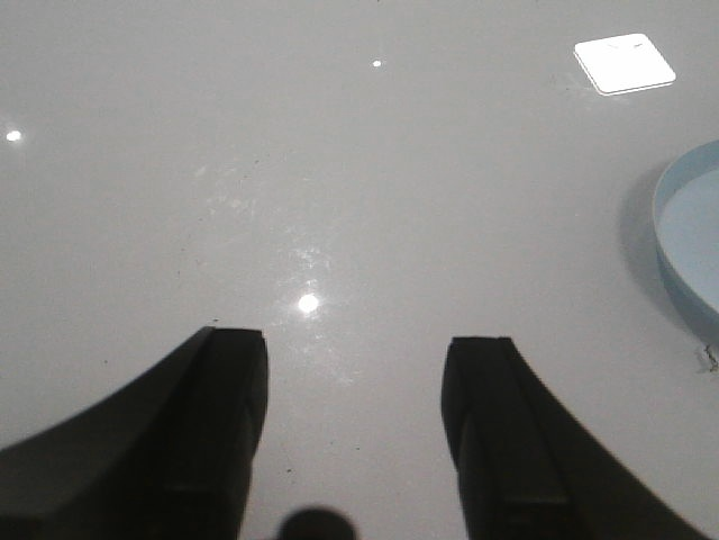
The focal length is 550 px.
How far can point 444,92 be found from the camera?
49.6 cm

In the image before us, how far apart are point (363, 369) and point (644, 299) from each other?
187 millimetres

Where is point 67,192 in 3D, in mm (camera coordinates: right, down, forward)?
(-243, -43, 461)

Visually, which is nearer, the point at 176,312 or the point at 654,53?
the point at 176,312

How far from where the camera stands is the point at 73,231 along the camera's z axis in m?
0.435

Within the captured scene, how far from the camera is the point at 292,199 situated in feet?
1.428

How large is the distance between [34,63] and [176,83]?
170 mm

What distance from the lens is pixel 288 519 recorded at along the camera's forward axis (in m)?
0.299

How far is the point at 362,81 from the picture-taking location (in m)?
0.516

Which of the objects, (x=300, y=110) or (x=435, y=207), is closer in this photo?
(x=435, y=207)

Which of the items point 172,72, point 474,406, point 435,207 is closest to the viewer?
point 474,406

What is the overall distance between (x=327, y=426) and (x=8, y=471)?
273 millimetres

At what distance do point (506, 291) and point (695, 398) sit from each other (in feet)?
0.400

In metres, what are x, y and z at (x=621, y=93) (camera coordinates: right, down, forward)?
(0.224, -0.129, 0.475)

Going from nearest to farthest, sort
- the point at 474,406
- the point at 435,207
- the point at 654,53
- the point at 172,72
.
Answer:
1. the point at 474,406
2. the point at 435,207
3. the point at 654,53
4. the point at 172,72

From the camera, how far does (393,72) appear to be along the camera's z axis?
520 millimetres

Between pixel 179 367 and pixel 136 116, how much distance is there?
0.473 metres

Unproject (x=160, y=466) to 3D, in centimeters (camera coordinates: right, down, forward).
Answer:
(-2.9, 3.2, 8.0)

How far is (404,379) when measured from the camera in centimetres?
34.0

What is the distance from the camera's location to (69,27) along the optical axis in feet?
2.010

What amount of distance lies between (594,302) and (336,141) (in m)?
0.241

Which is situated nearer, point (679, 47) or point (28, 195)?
point (28, 195)

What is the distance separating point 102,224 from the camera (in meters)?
0.437
